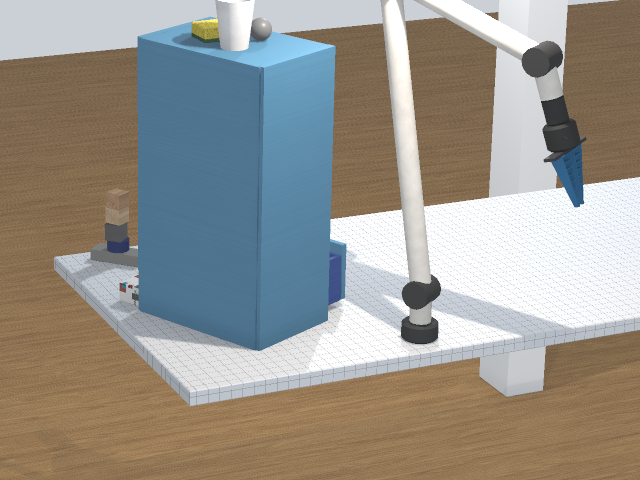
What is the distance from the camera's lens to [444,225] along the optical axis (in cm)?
485.3

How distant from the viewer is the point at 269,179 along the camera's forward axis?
13.370 ft

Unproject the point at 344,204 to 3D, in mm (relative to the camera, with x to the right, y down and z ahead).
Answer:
(81, -117, 7394)

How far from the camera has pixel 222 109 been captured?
407.2cm

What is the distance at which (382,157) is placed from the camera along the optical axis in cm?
787.5

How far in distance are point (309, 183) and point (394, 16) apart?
1.164 feet

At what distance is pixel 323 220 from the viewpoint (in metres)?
4.236

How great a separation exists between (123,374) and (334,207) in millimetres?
1516

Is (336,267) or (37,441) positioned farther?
(37,441)

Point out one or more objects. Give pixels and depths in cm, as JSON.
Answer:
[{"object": "ball", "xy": [261, 29], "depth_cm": 413.4}]

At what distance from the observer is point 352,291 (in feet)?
14.672

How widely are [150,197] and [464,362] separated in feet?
6.890

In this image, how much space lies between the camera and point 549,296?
4.473 m

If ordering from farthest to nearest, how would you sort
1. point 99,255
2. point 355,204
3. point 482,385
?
1. point 355,204
2. point 482,385
3. point 99,255

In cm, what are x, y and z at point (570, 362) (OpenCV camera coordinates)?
(69.1, 33.8, 619.5)

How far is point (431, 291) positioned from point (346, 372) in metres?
0.230

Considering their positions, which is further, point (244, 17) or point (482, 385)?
point (482, 385)

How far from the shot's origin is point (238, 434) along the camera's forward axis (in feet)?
18.714
